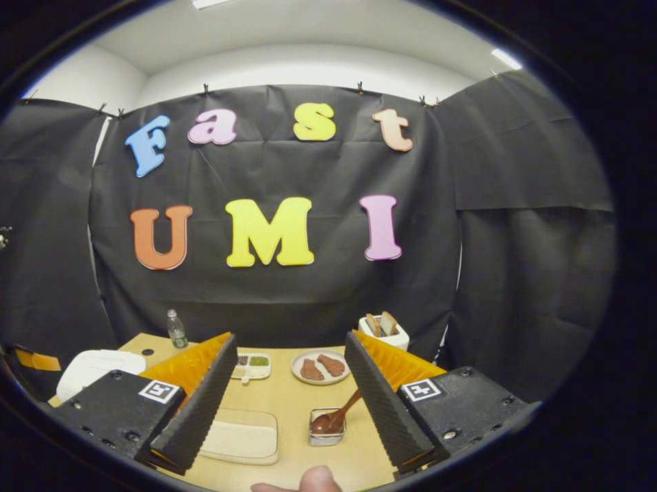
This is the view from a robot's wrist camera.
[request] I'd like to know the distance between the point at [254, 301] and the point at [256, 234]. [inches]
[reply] Close to 12.2 in.
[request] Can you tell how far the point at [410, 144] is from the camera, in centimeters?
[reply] It's roughly 99.5 cm from the lens.
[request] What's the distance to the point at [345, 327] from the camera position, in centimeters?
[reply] 89.0 cm.
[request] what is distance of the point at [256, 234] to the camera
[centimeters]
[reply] The point at [256, 234] sits about 83.5 cm away.
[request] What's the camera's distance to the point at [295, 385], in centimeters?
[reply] The point at [295, 385] sits about 52.0 cm away.
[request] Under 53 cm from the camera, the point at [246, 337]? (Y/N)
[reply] N
